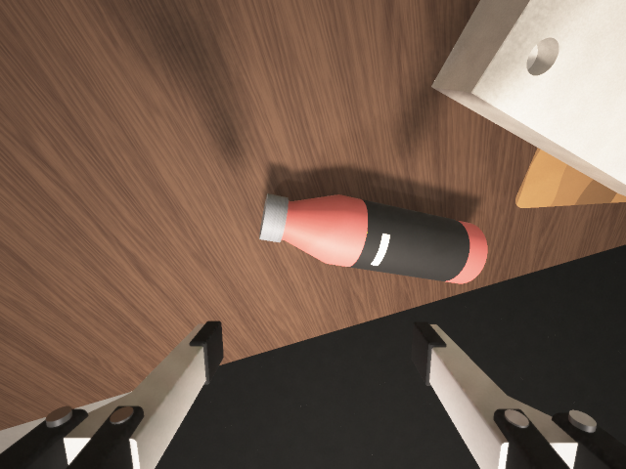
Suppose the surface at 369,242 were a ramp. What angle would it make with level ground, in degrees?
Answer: 19
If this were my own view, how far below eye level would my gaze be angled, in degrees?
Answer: 57
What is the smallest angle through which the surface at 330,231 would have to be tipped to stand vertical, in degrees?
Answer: 59
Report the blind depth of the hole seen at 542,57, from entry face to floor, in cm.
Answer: 1.2
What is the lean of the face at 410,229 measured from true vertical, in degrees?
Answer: 39
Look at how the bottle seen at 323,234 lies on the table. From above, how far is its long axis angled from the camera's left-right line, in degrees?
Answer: 16
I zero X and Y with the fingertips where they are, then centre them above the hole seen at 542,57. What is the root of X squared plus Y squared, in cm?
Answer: 15.2
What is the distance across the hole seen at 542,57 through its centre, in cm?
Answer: 1.5
